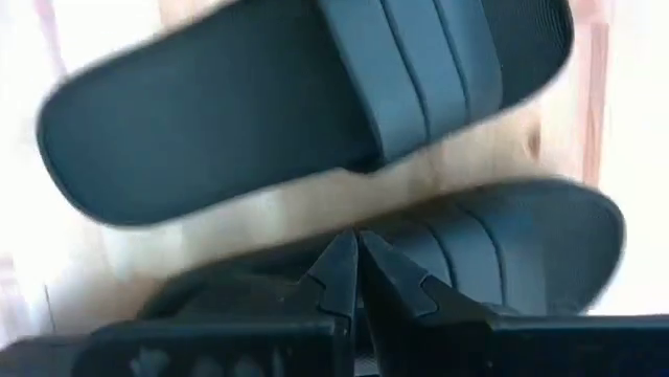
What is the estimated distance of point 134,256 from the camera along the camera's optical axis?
0.19 m

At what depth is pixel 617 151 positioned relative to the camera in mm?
222

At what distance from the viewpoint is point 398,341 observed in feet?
0.22

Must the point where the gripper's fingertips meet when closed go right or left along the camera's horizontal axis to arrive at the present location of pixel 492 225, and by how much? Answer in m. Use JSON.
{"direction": "right", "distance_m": 0.066}

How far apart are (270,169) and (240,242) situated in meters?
0.05

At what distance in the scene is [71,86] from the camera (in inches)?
5.76

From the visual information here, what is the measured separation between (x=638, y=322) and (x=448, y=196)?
16.5 cm

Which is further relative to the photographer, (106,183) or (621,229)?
(621,229)

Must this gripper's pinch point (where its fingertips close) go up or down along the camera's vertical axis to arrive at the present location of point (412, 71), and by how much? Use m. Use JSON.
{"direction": "up", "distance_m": 0.064}

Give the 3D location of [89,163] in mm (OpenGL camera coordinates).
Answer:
(-109, 10, -151)

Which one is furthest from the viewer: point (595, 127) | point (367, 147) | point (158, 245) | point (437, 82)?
point (595, 127)

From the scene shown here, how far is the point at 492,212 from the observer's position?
16.6 cm

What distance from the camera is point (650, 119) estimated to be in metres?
0.22

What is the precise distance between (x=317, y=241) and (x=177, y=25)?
134 millimetres

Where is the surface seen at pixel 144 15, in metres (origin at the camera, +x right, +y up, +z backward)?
(-0.094, 0.086, -0.169)

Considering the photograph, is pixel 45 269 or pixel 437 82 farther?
pixel 45 269

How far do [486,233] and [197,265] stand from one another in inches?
6.12

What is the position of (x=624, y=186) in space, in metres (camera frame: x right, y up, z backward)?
(0.197, 0.000, -0.227)

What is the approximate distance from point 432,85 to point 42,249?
0.21 m

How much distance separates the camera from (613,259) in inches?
7.25

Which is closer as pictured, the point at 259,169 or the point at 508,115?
the point at 259,169

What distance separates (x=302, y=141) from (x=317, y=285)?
10.6 cm

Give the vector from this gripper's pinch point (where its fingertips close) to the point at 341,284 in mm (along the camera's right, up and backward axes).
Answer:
(-9, -2, 38)

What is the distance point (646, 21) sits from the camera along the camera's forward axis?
0.21 meters

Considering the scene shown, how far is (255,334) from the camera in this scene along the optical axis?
0.04 metres

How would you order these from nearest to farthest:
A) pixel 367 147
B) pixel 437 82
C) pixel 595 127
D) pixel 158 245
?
pixel 437 82
pixel 367 147
pixel 158 245
pixel 595 127

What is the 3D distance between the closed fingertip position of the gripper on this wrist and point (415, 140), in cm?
5.7
